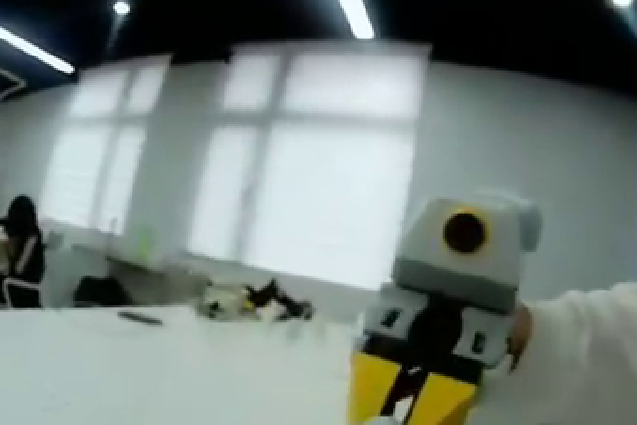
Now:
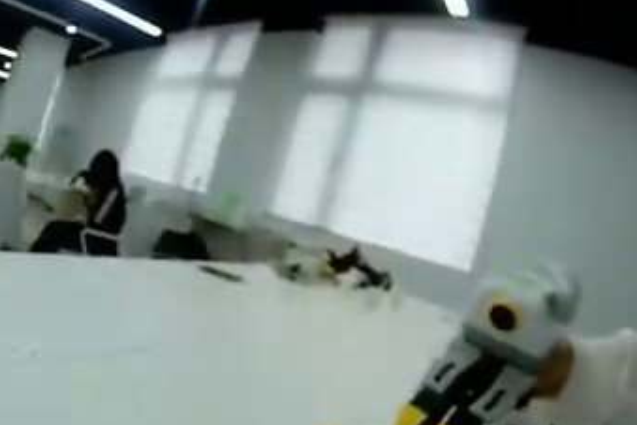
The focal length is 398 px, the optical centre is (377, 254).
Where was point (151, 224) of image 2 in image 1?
[70, 271]
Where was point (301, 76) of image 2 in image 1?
[211, 108]
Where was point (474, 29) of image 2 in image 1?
[380, 50]
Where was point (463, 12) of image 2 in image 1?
[368, 34]
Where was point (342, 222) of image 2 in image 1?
[259, 255]
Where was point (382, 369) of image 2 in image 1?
[308, 402]
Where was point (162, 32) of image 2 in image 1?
[74, 69]
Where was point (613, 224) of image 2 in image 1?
hidden
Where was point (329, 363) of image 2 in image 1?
[255, 402]
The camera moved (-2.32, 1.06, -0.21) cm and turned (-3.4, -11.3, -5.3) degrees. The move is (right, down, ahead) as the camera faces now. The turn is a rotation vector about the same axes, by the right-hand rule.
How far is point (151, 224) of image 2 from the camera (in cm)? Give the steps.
Match in image 1: (70, 271)
Lens distortion: too large to triangulate
Estimated depth ≈ 171.4 cm
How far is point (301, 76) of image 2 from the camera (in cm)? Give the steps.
Match in image 1: (211, 108)
Lens distortion: too large to triangulate
Estimated depth ≈ 296.3 cm
